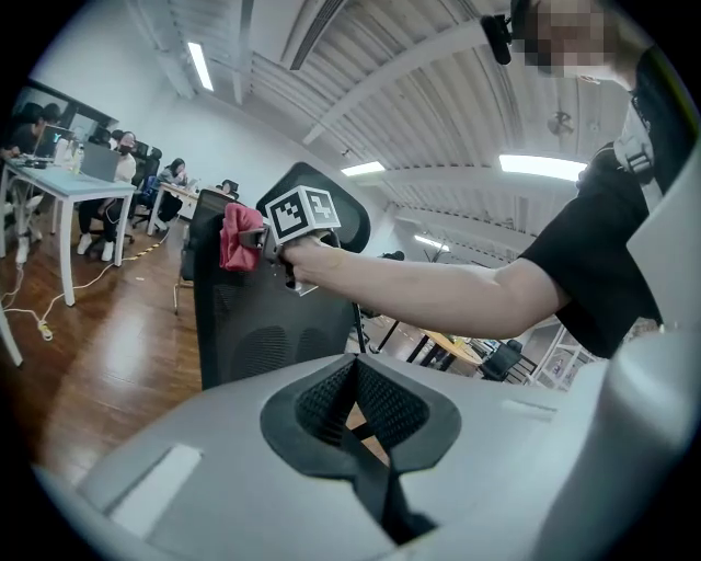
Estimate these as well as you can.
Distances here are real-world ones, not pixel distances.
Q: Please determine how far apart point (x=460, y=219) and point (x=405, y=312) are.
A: Approx. 4149 mm
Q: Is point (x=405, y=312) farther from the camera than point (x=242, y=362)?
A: No
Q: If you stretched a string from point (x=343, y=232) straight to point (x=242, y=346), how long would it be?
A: Approx. 400 mm
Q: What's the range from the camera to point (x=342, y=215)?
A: Approx. 461 mm
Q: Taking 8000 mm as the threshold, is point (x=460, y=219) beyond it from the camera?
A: No
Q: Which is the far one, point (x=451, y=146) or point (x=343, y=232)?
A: Point (x=451, y=146)
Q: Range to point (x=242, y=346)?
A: Approx. 309 mm
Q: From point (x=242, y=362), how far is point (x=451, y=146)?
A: Approx. 2850 mm
